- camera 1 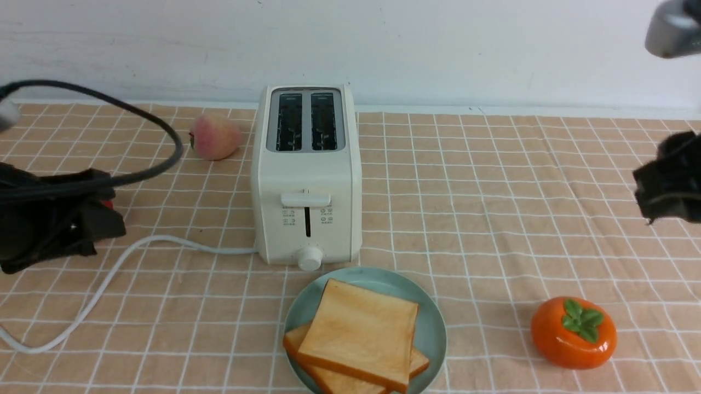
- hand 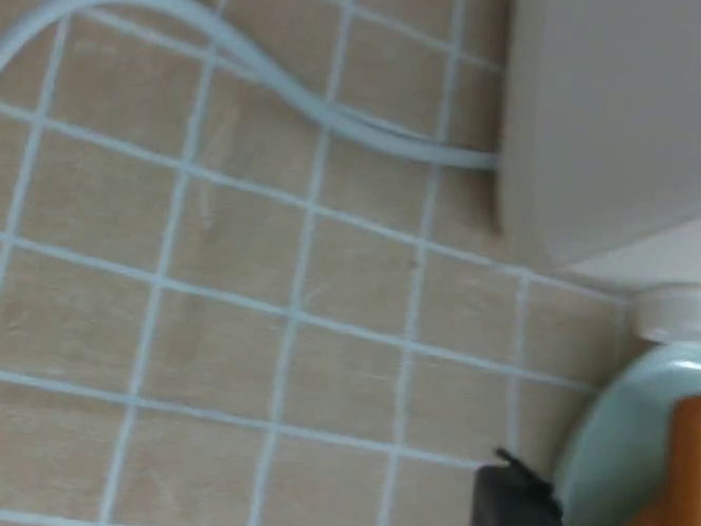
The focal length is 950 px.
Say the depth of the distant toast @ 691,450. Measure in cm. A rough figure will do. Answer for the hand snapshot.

About 35cm from the camera.

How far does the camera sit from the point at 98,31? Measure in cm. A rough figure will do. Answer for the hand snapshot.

About 31cm.

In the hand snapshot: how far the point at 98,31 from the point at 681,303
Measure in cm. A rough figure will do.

Estimated: 22cm.

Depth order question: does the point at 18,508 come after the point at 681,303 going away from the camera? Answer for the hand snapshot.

No.

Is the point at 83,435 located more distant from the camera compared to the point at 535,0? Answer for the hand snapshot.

No.

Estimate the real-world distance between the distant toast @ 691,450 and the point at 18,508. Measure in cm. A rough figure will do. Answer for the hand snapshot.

Just about 23cm.

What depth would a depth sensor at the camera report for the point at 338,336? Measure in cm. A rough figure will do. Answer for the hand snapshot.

Estimated at 33cm.

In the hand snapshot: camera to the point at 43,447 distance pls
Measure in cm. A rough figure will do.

It's 27cm away.

